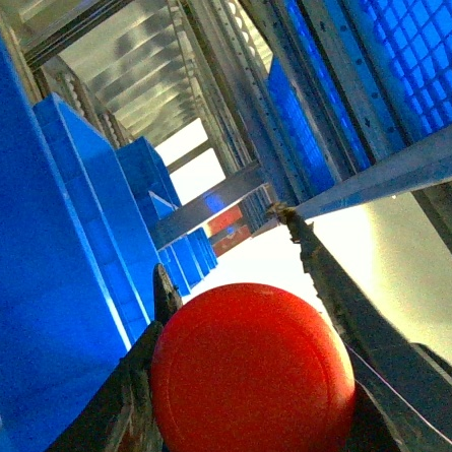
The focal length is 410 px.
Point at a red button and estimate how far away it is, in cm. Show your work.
Location: (250, 381)
Edge pixels: (150, 384), (354, 384)
Span in the image = 354 - 150 = 204 px
Actual span: about 3.7 cm
Distance = focal length * actual span / span in the image = 410 * 3.7 / 204 = 7.4 cm
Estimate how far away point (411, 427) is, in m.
0.07
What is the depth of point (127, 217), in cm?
93.7
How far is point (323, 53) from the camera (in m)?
0.53
